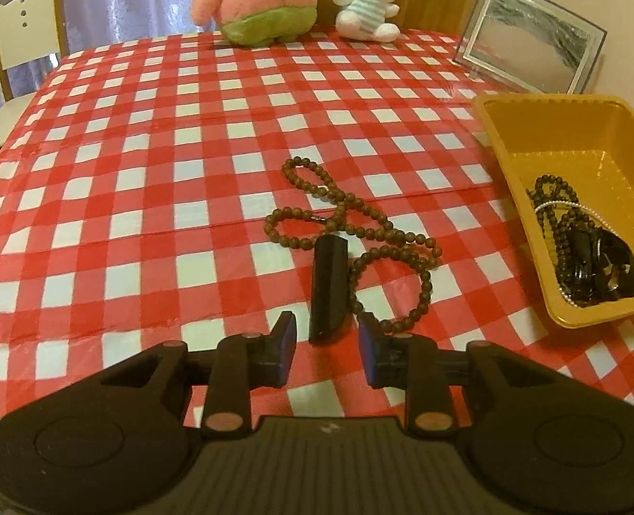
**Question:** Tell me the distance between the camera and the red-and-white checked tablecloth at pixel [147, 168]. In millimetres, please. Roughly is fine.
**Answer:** 289

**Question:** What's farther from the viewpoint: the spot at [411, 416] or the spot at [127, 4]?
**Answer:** spot at [127, 4]

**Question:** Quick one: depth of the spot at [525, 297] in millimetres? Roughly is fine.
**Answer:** 240

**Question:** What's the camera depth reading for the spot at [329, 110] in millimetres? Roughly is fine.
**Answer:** 368

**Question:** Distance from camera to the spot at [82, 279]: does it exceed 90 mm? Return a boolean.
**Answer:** true

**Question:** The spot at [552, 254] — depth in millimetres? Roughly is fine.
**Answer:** 259

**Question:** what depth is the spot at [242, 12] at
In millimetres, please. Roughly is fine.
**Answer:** 403

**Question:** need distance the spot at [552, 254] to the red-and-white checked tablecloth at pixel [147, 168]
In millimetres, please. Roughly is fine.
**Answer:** 364

